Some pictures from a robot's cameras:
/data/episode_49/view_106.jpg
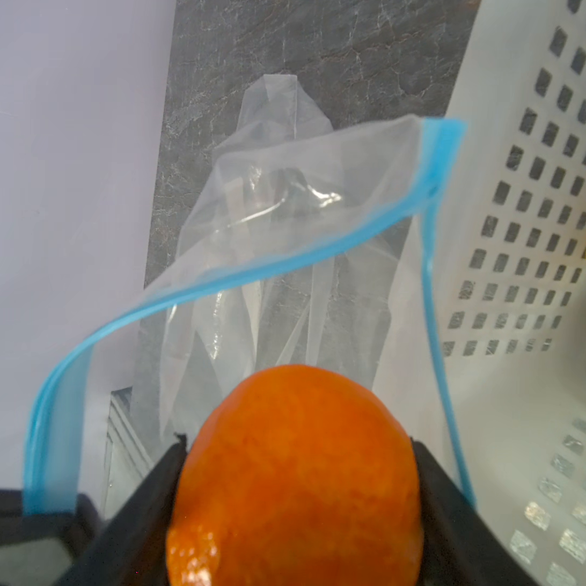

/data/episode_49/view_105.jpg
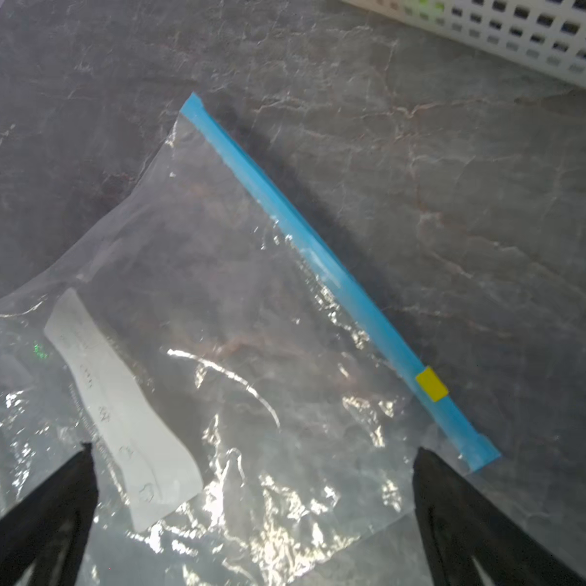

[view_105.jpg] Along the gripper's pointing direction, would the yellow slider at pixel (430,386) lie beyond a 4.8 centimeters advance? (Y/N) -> Y
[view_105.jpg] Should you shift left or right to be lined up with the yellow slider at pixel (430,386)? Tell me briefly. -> Right, that's it.
